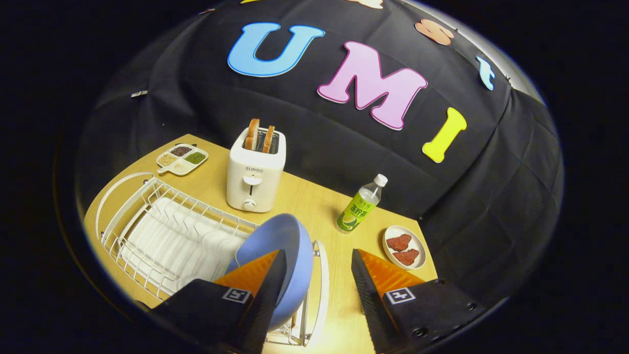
Tell me how far into the scene point (430,109) sits, measured from the camera.

approximately 49.2 centimetres

Would you say point (354,220) lies more than 30 centimetres from where the camera is? True or false?

true

Given point (447,274) and point (333,80), return the one farther from the camera.

point (447,274)

how much farther is point (265,92) compared to point (262,143)

approximately 10.8 centimetres

